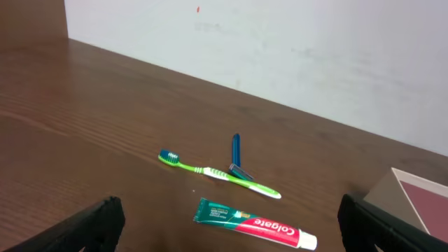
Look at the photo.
Lateral avoidance of the toothbrush seen at (x=169, y=157): which direction should the gripper move?
(A) left (B) right
(B)
Left or right: which lateral move takes the gripper away from the toothpaste seen at (x=215, y=214)?
(A) right (B) left
(A)
The toothpaste seen at (x=215, y=214) doesn't move. Which direction in the frame, up or down, does the toothbrush seen at (x=169, y=157) have to travel to reach it?
(A) up (B) down
(B)
Does pushing the gripper 80 mm ahead make its fingertips undershoot the toothbrush seen at (x=169, y=157)?
(A) Yes (B) No
(A)
